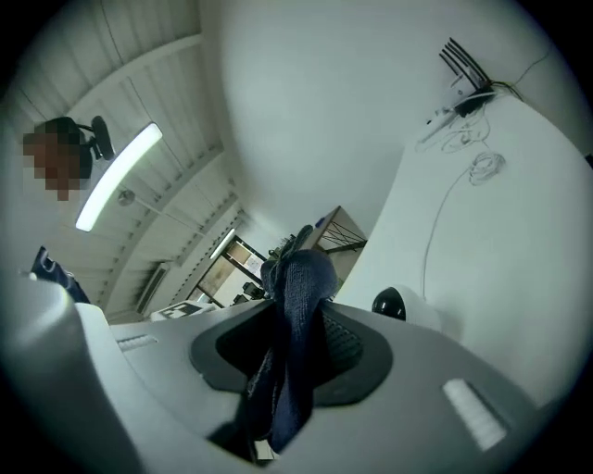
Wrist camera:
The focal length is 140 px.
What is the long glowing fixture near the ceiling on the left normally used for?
It is used to light up the room.
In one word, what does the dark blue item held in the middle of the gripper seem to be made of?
Fabric
how far is it the spot at (294, 342) to the surface at (224, 230)
444.0 cm
Along the viewing direction, how far away is the spot at (294, 342)?
7.7 cm
If you stretched a string from the surface at (382, 127) straight to the surface at (215, 176), how long would it be?
267.2 cm
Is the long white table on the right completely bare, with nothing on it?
No, it has things on it.
how far behind the surface at (391, 236), depth-wise, is the surface at (215, 176)?
195.6 cm
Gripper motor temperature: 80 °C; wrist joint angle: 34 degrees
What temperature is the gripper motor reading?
80 °C
